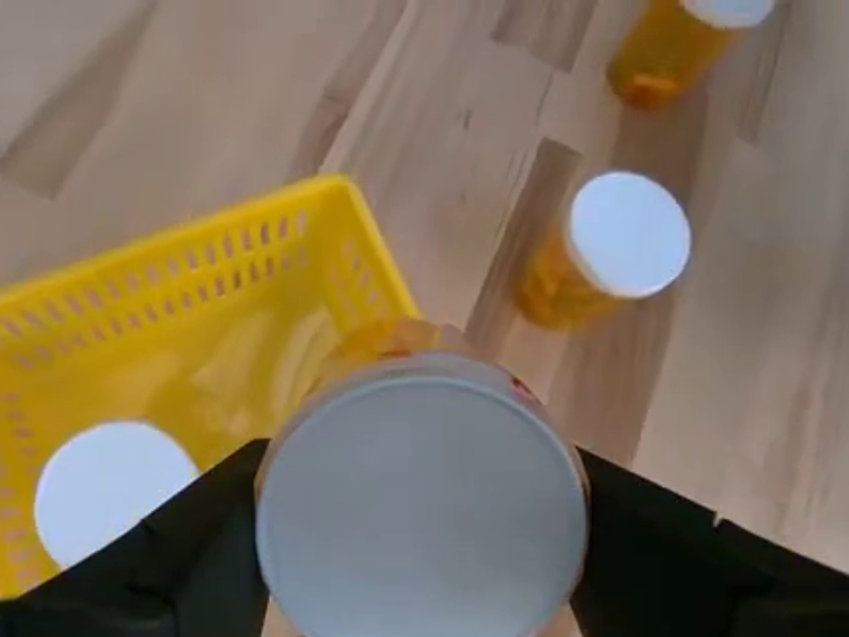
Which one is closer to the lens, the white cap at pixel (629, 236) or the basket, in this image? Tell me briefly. The white cap, by the look of it.
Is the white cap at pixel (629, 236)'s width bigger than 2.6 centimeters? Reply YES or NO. YES
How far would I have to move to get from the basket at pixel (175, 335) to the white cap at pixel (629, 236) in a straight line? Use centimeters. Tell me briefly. The distance is about 17.5 centimeters.
